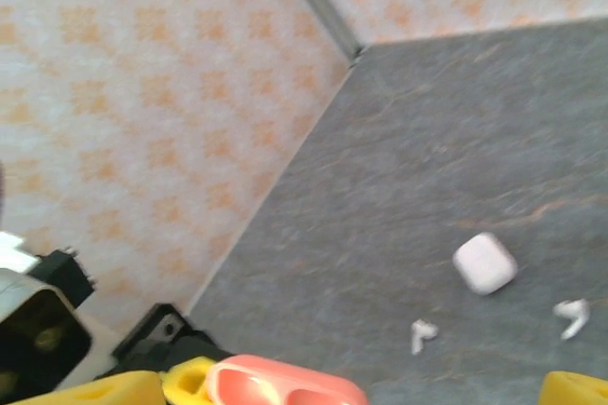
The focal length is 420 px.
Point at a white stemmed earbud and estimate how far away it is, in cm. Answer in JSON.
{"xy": [577, 310], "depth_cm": 34.3}
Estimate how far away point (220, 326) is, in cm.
61.6
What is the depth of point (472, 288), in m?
0.418
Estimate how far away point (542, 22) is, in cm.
56.7
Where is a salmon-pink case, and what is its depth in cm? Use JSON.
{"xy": [296, 403], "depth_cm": 14.0}
